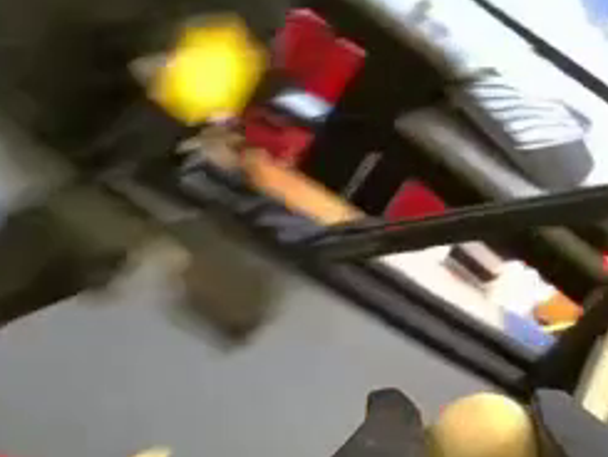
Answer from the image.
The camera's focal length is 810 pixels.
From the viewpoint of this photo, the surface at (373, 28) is 912 millimetres away.
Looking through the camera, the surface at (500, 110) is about 1007 millimetres away.
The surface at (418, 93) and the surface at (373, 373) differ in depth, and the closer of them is the surface at (373, 373).
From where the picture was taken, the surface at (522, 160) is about 951 millimetres away.
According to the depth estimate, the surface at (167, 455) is 392 millimetres from the camera.
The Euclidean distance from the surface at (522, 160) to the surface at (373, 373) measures 490 millimetres.
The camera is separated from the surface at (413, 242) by 588 millimetres.
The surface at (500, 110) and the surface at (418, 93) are 155 millimetres apart.
